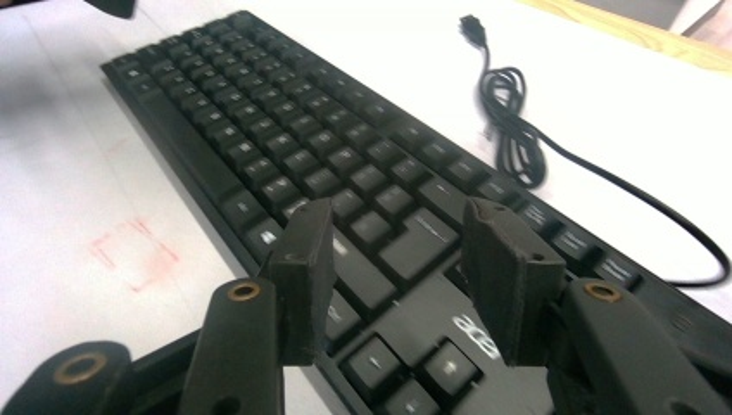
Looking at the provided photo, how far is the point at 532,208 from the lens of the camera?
17.3 cm

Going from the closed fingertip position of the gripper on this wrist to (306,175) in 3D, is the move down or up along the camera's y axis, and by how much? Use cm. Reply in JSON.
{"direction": "up", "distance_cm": 2.3}

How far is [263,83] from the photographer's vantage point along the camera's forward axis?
24.6 centimetres

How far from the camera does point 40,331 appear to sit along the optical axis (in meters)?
0.162

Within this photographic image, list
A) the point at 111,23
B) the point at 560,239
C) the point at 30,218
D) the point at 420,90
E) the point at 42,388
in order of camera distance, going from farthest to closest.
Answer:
the point at 111,23 → the point at 420,90 → the point at 30,218 → the point at 560,239 → the point at 42,388

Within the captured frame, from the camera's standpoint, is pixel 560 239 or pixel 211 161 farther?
pixel 211 161

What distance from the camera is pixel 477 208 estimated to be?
9.3 centimetres

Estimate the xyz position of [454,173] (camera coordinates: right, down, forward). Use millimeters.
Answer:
(45, -16, 188)

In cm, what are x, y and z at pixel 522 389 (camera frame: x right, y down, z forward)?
(5.4, 6.3, 12.9)

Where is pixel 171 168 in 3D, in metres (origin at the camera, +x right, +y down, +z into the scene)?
(-0.108, -0.021, 0.209)

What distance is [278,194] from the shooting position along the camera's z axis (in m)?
0.184

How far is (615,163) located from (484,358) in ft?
0.531

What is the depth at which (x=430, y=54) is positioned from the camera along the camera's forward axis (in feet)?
1.015

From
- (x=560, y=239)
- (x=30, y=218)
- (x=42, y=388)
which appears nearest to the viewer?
(x=42, y=388)

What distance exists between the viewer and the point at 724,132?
0.798 ft

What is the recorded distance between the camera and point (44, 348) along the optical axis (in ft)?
0.515

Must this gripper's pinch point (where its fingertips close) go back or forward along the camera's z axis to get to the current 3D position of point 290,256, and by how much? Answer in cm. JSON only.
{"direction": "back", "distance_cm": 3.9}

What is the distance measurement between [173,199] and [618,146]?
10.69 inches

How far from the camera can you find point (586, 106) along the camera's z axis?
26.2 centimetres

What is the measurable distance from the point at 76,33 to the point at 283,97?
25.4cm

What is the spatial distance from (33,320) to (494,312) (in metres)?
0.196

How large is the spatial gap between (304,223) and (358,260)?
7.6 cm

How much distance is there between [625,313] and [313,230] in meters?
0.060

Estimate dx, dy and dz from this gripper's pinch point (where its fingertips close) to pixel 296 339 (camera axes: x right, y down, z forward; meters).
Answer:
(-0.023, 0.020, -0.037)

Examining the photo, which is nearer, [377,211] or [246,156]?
[377,211]

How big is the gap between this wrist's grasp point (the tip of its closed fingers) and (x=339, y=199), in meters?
0.072

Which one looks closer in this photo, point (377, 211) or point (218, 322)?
point (218, 322)
